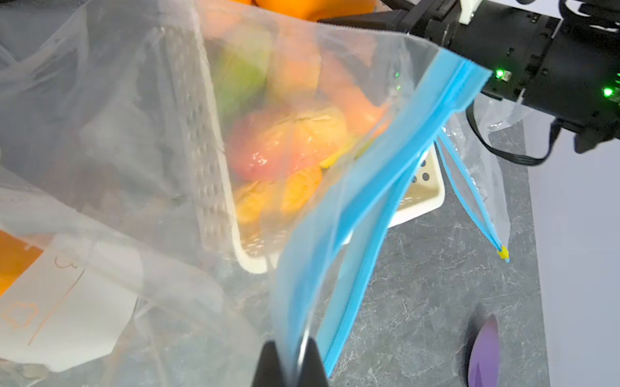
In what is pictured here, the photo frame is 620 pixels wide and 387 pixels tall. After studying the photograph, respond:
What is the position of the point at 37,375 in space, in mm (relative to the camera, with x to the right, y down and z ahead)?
(-174, 108, 228)

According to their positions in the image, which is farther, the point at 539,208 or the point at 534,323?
the point at 539,208

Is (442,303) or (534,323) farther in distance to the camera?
(534,323)

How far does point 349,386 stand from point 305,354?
13.67 inches

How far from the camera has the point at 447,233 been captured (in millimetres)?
547

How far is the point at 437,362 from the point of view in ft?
1.616

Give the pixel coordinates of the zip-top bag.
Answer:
[121,71]

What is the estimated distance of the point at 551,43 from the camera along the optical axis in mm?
225

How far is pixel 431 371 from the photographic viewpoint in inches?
19.06

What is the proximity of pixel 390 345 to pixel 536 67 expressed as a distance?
319 mm

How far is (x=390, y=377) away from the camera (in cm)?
43.7

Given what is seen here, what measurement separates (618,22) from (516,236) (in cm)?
53.1

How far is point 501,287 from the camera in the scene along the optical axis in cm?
62.3

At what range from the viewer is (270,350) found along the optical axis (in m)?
0.090

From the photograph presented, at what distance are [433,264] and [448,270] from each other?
0.035m

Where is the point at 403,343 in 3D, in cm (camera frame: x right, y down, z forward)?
(10.6, 16.1, 45.8)

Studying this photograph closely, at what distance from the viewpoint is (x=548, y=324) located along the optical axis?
70.4 centimetres

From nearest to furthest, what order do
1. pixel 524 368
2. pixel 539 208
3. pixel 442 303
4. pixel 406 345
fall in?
pixel 406 345, pixel 442 303, pixel 524 368, pixel 539 208
